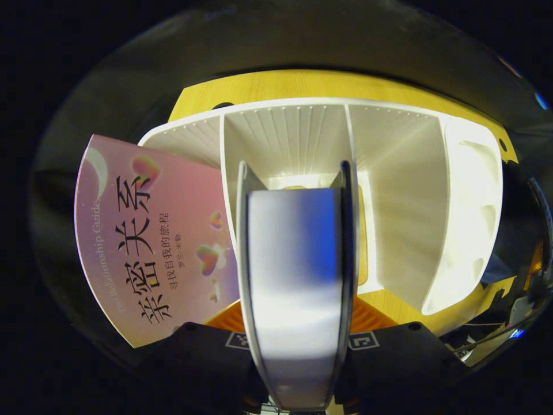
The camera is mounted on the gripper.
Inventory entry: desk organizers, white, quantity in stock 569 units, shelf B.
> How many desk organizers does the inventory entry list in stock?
The entry lists 569 units in stock.
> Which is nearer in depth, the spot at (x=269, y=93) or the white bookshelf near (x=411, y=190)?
the white bookshelf near (x=411, y=190)
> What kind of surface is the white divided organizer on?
It appears to be on a yellow, light wood-look tabletop.
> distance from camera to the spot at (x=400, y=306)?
250 mm
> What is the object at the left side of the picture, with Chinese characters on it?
A pink book.
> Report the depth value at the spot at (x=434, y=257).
121 mm
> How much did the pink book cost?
Can't tell from the photo.
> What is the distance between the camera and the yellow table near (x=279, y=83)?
326 mm
